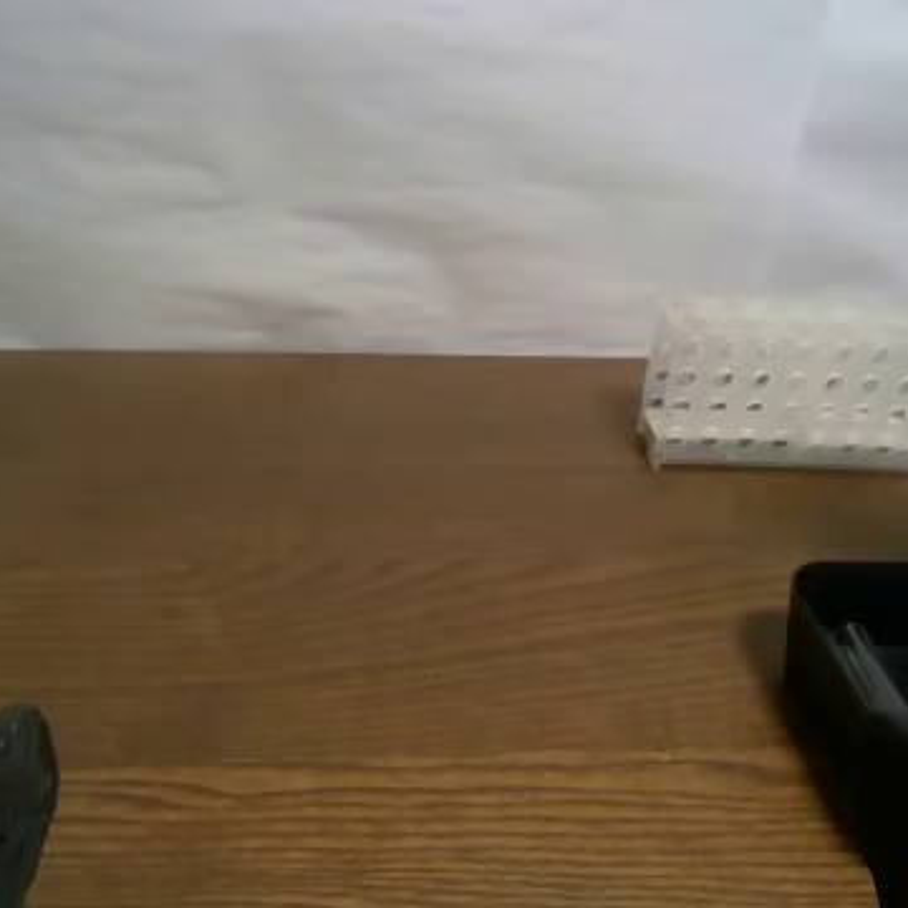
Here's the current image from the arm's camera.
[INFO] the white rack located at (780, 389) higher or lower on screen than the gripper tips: higher
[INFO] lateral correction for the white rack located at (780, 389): right
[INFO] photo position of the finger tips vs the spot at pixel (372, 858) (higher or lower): higher
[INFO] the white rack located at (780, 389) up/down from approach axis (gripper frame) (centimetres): down by 10
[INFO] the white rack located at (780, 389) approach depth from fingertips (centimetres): 38
